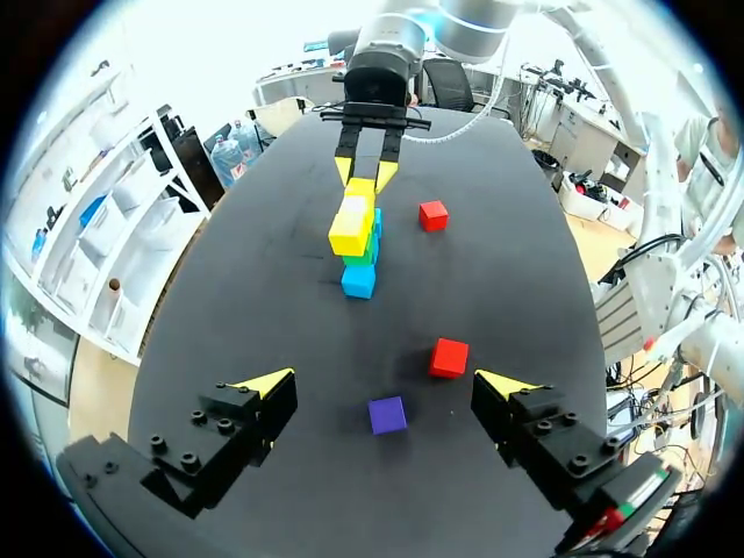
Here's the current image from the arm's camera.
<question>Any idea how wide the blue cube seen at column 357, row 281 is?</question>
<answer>3.7cm</answer>
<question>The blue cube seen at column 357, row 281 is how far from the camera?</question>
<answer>26.3cm</answer>
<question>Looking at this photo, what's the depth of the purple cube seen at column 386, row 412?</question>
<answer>19.2cm</answer>
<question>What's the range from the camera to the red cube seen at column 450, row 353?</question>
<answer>21.8cm</answer>
